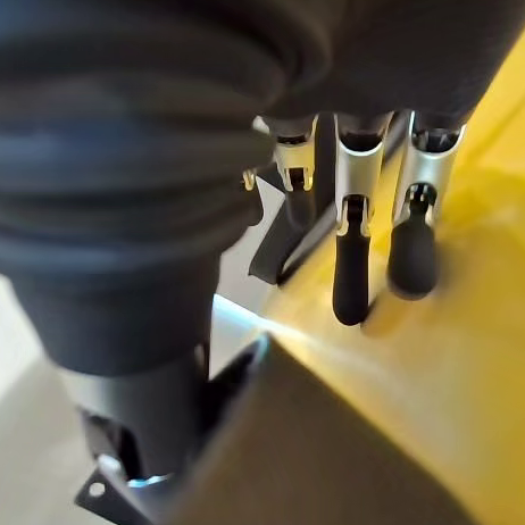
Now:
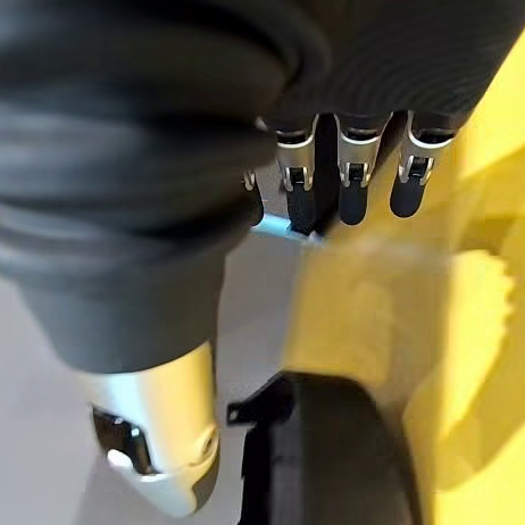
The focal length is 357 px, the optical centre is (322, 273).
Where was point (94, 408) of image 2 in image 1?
on the gripper
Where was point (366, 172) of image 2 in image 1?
on the gripper
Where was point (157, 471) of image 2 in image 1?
on the gripper
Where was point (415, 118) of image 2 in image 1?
on the gripper
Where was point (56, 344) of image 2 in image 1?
on the gripper
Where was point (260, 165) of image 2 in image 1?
on the gripper
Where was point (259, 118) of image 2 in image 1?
on the gripper
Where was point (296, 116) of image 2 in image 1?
on the gripper
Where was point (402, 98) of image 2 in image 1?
on the gripper
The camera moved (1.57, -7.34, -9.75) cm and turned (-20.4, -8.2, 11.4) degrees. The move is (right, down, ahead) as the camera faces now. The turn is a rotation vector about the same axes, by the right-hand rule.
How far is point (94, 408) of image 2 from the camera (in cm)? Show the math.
Match in image 1: it moves with the camera, so can't triangulate
Depth by eye ~ 7.2 cm
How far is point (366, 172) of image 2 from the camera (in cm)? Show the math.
Match in image 1: it moves with the camera, so can't triangulate
Depth by eye ~ 16.7 cm
